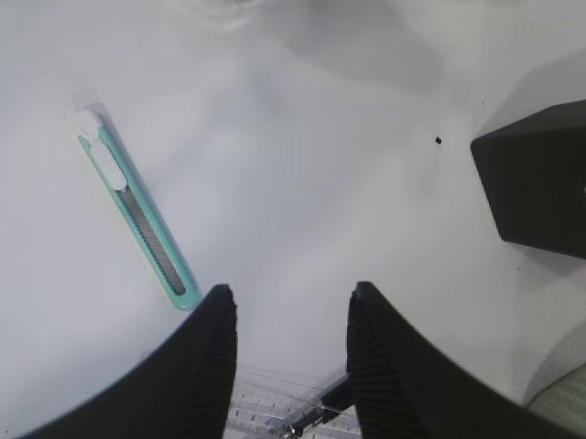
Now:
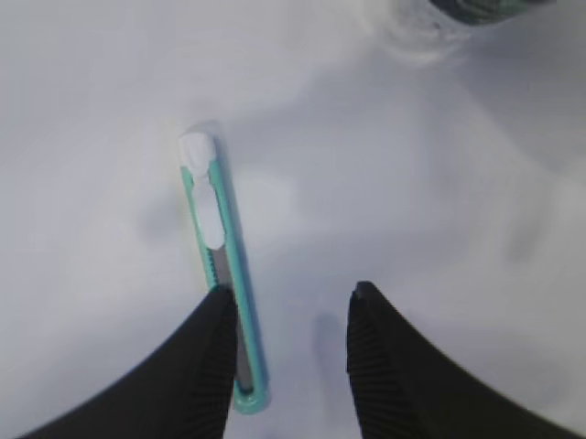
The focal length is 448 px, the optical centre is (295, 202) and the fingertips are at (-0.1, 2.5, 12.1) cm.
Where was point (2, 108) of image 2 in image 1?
out of view
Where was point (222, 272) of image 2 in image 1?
[132, 205]
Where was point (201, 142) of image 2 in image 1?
[88, 115]
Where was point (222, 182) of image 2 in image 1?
[112, 141]
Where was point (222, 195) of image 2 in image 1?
[115, 150]
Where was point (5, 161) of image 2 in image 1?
out of view
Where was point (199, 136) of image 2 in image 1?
[85, 112]
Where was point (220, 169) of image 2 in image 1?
[108, 132]
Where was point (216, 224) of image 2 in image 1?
[117, 172]
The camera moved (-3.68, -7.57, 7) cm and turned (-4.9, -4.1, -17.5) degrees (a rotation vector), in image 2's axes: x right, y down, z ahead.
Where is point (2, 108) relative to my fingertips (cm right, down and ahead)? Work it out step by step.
Same point in image 1: out of view, so can't triangulate
Estimated depth ≈ 18.8 cm
Right of the camera = (x - centre x) · depth / focal length = (2 - 295) · 18.8 / 448 = -12.3 cm
Down from the camera = (y - centre y) · depth / focal length = (108 - 202) · 18.8 / 448 = -3.9 cm
From the fingertips = (right, down, depth) - fingertips = (-12.3, -3.9, 18.8) - (-0.1, 2.5, 12.1) = (-12.2, -6.4, 6.7) cm
Between the fingers? no
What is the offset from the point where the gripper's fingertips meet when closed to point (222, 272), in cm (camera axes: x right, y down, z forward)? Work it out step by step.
Same point in image 1: (132, 205)
Lens distortion: small
Corrected for the turn = (132, 205) rotated by (4.9, 4.1, 17.5) degrees = (178, 124)
Disparity in y = 124 - 272 = -148 px
Pixels from centre = 124 - 202 = -78 px
Depth = (focal length · move down - pixels from centre · move ahead) / disparity = (448 · (-7.57) - (-78) · 7) / (-148) = (-3391.36 - (-546)) / (-148) = -2845.36 / (-148) = 19.2 cm
Right of the camera = (x - centre x) · depth / focal length = (222 - 295) · 19.2 / 448 = -3.1 cm
Down from the camera = (y - centre y) · depth / focal length = (272 - 202) · 19.2 / 448 = 3.0 cm
From the fingertips = (right, down, depth) - fingertips = (-3.1, 3.0, 19.2) - (-0.1, 2.5, 12.1) = (-3.0, 0.5, 7.1) cm
Between the fingers? no
